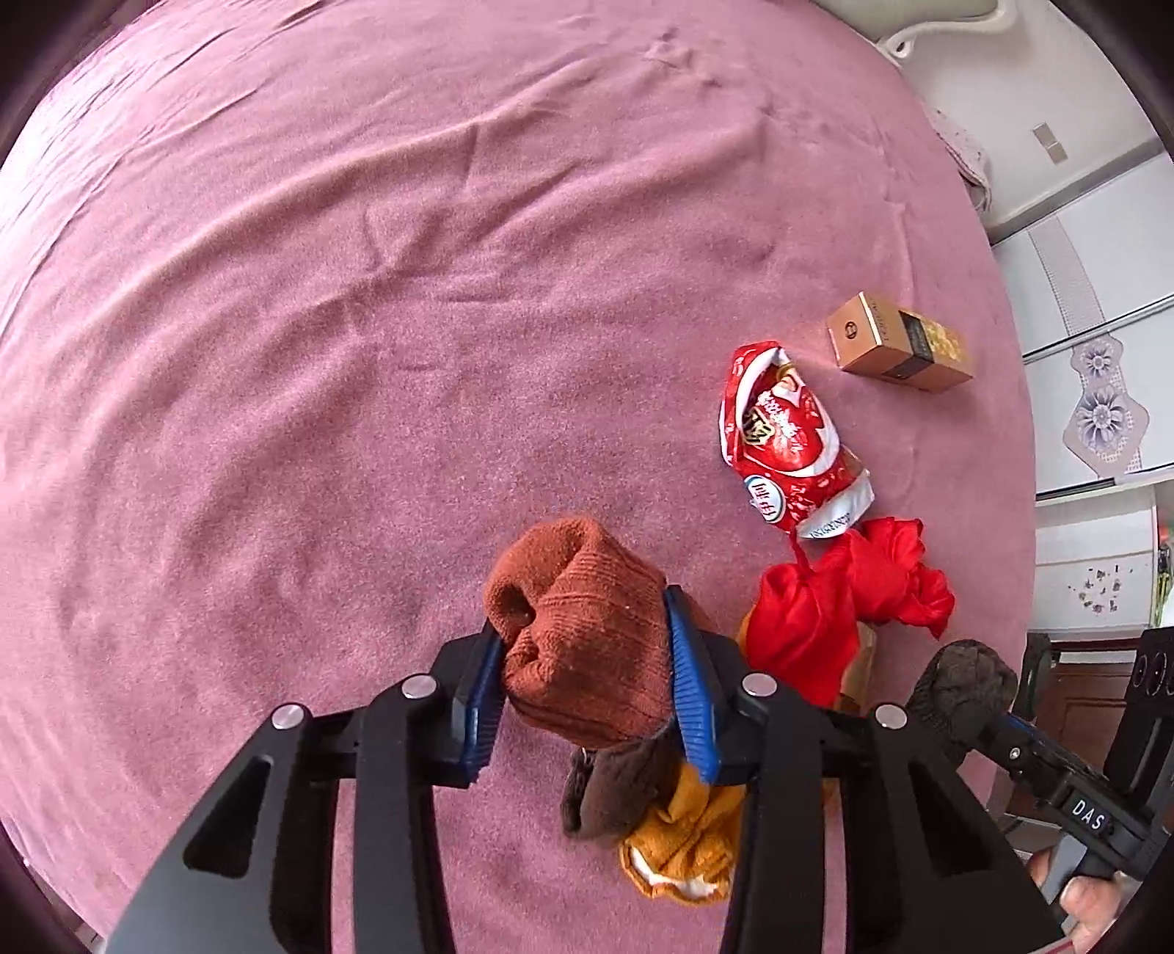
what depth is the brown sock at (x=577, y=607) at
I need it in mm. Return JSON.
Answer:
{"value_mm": 92}
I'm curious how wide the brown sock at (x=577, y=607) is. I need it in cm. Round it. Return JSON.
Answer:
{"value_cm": 4}
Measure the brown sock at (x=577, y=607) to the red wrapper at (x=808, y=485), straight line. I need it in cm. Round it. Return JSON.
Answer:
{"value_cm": 13}
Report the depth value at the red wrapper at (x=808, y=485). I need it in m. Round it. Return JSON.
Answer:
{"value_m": 0.18}
